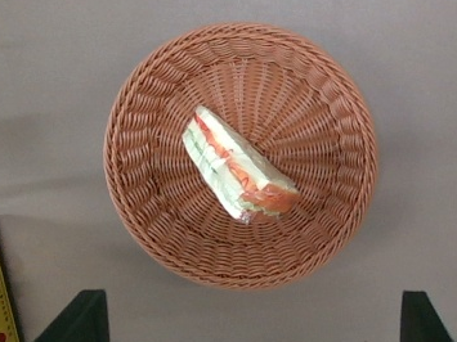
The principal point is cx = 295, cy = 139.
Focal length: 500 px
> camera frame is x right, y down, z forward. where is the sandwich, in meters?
(-0.056, 0.025, 0.484)
